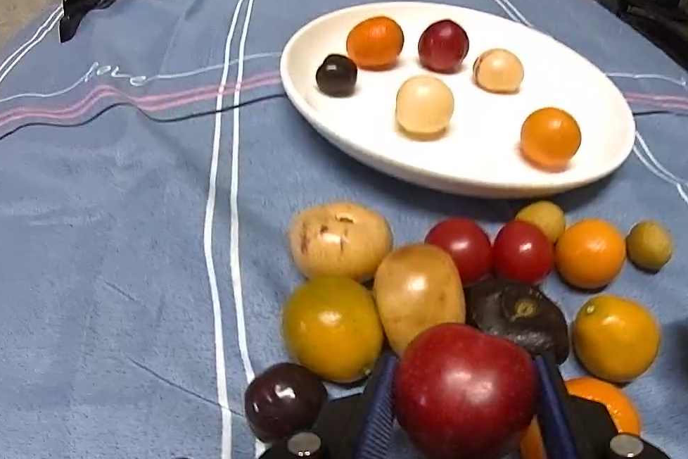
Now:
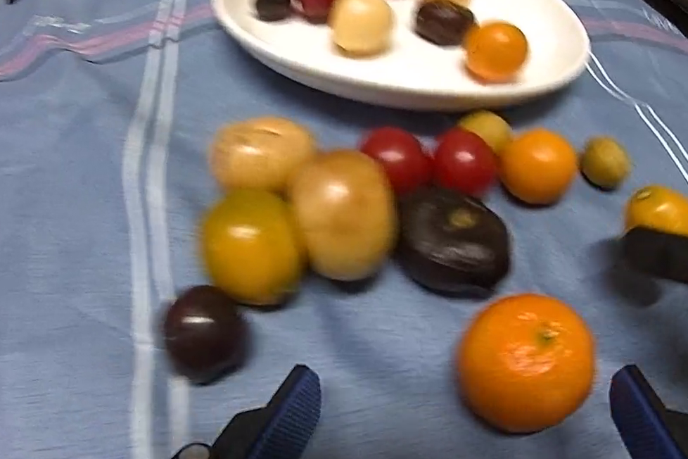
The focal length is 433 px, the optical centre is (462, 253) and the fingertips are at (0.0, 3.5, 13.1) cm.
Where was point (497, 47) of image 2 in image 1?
[552, 135]
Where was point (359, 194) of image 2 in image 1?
[437, 290]
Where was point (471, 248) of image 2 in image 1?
[533, 336]
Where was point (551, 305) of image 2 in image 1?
[606, 389]
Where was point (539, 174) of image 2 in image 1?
[593, 263]
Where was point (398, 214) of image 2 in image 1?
[465, 301]
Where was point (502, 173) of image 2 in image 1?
[558, 260]
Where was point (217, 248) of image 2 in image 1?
[303, 331]
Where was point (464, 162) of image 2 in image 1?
[525, 252]
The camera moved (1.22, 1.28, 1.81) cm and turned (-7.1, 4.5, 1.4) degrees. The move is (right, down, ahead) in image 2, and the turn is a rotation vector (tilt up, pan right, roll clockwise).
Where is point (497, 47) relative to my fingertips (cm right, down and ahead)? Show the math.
Match in image 1: (552, 135)
Lens distortion: too large to triangulate
Depth by eye ~ 22.0 cm
Right of the camera ~ 1.9 cm
Down from the camera ~ -11.4 cm
Offset = (right, down, depth) - fingertips = (1.9, -11.4, 22.0) - (0.0, 3.5, 13.1) = (1.9, -14.9, 8.9) cm
Is that point where the fingertips would close? no
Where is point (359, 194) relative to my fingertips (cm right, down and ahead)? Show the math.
Match in image 1: (437, 290)
Lens distortion: small
Without the rotation = (437, 290) rotated by (7.1, -4.5, -1.4) degrees = (403, 237)
Disparity in x = 403 - 359 = 44 px
Pixels from centre = 403 - 462 = -59 px
Depth = (focal length * move right - pixels from centre * move ahead) / disparity = (433 * 1.22 - (-59) * 1.81) / 44 = (528.26 - (-106.79)) / 44 = 635.05 / 44 = 14.4 cm
Right of the camera = (x - centre x) * depth / focal length = (359 - 462) * 14.4 / 433 = -3.4 cm
Down from the camera = (y - centre y) * depth / focal length = (194 - 253) * 14.4 / 433 = -2.0 cm
Offset = (right, down, depth) - fingertips = (-3.4, -2.0, 14.4) - (0.0, 3.5, 13.1) = (-3.4, -5.5, 1.3) cm
Is that point where the fingertips would close? no
